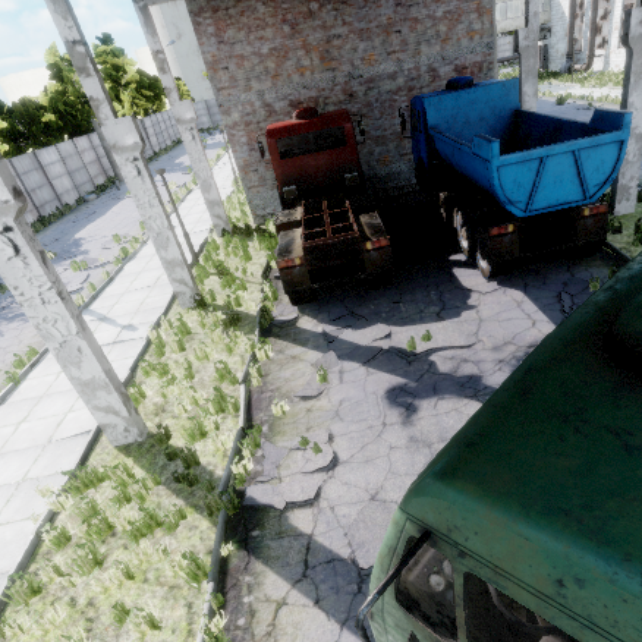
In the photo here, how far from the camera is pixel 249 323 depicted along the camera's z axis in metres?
12.4

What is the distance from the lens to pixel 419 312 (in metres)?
10.8

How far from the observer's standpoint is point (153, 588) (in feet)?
19.4

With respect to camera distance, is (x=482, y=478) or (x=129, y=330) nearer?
(x=482, y=478)

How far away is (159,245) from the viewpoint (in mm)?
13513

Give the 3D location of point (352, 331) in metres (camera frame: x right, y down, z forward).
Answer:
(0.76, 0.30, 10.68)

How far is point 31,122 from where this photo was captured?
4372 cm

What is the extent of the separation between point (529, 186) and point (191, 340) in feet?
28.4

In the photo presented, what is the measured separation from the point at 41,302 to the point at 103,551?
382 cm

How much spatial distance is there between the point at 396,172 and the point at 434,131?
254 inches

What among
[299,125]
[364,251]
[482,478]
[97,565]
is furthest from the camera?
[299,125]

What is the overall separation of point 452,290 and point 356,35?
11.8m

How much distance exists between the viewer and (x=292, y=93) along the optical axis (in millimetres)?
19079

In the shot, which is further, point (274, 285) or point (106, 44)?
point (106, 44)

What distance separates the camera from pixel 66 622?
5.79m

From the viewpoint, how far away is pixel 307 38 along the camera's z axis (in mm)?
18353

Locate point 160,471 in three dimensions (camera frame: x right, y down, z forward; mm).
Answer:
(-2662, 2567, 7972)

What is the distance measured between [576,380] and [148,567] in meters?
6.25

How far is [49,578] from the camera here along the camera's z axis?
20.8ft

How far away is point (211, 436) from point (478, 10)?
1817cm

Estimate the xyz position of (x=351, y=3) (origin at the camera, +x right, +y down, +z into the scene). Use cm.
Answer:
(120, -1094, 1791)

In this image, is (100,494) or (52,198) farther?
(52,198)

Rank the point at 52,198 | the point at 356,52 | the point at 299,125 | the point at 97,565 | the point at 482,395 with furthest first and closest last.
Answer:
the point at 52,198
the point at 356,52
the point at 299,125
the point at 482,395
the point at 97,565
